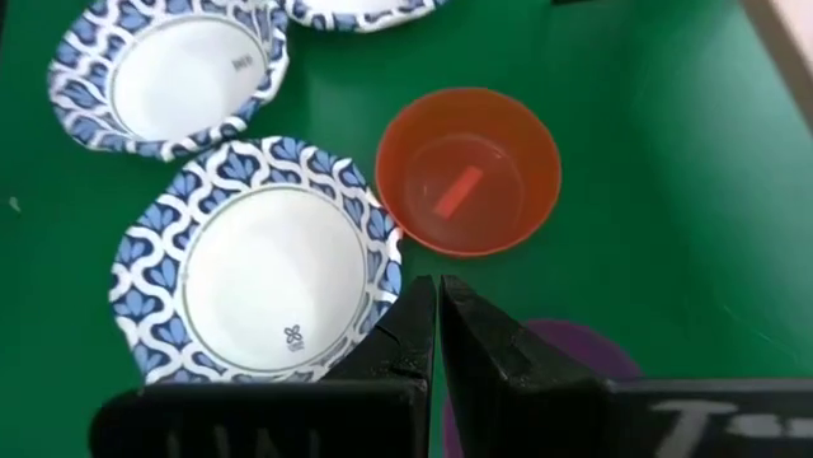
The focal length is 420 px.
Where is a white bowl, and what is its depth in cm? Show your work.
Location: (168, 68)
Edges: (48, 80), (281, 80)
Size in the image = 281 - 48 = 233 px
Actual size ≈ 18.8 cm
Distance = focal length × actual size / size in the image = 420 × 18.8 / 233 = 33.9 cm
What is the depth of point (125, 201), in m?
0.336
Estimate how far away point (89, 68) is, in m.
0.349
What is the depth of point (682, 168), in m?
0.317
